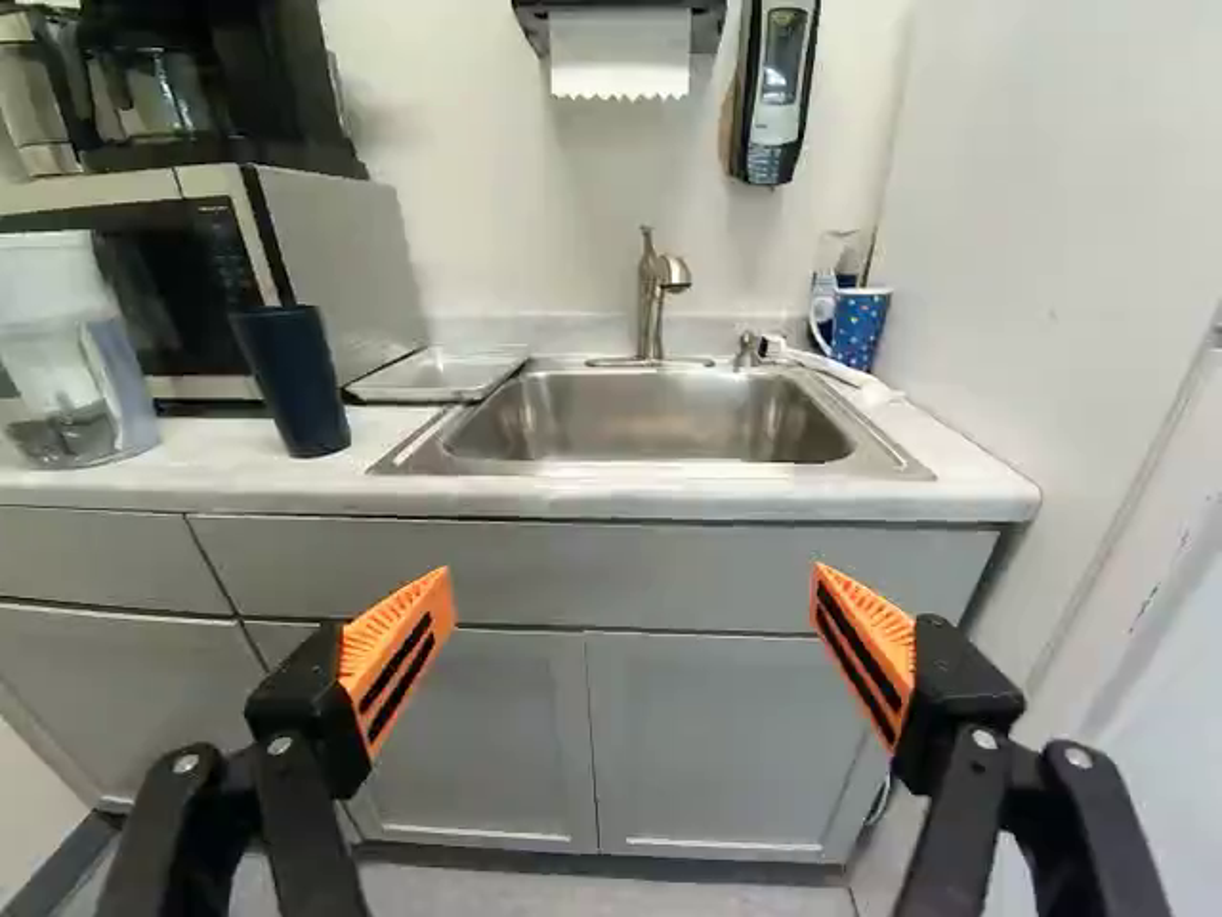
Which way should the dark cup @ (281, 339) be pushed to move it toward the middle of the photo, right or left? right
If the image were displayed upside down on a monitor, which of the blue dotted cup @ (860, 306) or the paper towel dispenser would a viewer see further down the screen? the paper towel dispenser
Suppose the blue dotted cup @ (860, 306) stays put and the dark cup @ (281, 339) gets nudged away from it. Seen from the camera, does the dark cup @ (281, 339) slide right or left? left
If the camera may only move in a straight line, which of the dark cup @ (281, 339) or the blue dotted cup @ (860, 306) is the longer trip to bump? the blue dotted cup
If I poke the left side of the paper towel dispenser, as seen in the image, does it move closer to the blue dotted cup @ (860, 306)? yes
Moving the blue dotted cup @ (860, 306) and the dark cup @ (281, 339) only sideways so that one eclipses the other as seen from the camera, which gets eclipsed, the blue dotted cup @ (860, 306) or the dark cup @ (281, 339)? the blue dotted cup
